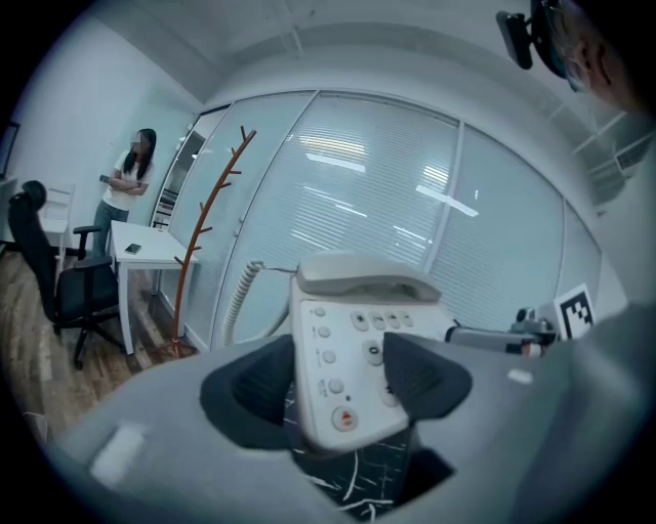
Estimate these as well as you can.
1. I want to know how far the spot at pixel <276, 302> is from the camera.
Around 0.89 metres.
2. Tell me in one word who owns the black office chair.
Unknown
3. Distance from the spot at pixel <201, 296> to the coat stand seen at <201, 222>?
Around 0.64 metres.
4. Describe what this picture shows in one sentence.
A gripper's dark fingers are around a white corded telephone in an office with glass partitions and blinds, while a person with long dark hair stands with folded arms near a white table on the left.
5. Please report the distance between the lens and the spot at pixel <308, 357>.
Around 0.09 metres.
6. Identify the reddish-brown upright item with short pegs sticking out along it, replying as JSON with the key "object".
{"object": "coat stand"}
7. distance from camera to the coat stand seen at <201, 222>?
Around 0.77 metres.
